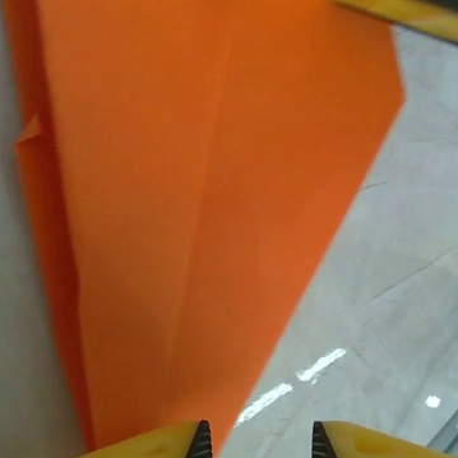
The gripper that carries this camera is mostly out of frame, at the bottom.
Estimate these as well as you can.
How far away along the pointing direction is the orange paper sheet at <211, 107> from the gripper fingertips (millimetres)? The orange paper sheet at <211, 107> is 35 millimetres ahead.
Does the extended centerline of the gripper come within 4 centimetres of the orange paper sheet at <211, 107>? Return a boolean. False
